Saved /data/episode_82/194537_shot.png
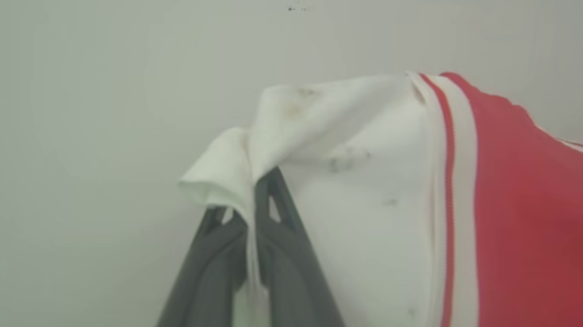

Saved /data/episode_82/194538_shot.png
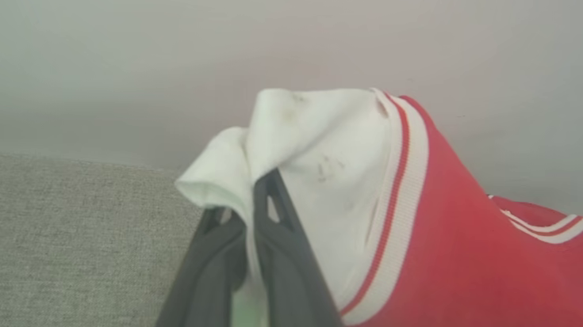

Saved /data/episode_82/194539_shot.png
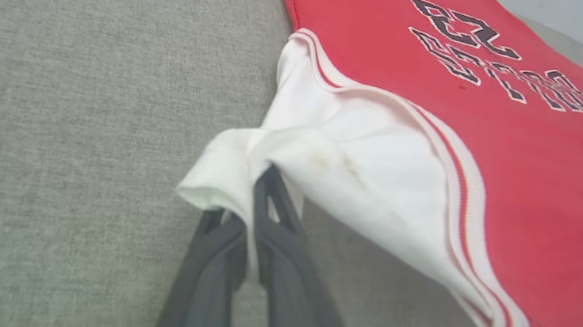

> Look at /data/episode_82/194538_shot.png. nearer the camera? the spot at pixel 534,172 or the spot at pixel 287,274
the spot at pixel 287,274
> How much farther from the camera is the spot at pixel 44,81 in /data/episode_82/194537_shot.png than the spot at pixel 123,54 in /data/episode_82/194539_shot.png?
9.5 centimetres
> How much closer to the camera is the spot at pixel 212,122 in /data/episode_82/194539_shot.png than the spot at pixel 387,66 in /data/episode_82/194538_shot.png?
21.7 centimetres
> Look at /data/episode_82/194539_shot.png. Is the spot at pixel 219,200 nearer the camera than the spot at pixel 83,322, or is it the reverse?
the spot at pixel 219,200
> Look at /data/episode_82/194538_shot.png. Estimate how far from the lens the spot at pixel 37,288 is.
approximately 15.7 centimetres
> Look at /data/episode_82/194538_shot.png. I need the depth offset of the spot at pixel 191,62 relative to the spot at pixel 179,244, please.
approximately 13.1 centimetres
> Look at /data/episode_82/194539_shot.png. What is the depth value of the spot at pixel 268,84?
approximately 19.5 centimetres
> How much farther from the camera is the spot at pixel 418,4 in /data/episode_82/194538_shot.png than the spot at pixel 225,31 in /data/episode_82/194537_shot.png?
8.1 centimetres
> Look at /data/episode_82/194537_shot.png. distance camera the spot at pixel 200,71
approximately 27.5 centimetres
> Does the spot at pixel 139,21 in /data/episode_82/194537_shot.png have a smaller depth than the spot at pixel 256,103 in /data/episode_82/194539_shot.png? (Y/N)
N
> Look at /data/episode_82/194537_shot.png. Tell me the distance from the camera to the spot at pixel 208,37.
approximately 26.9 centimetres
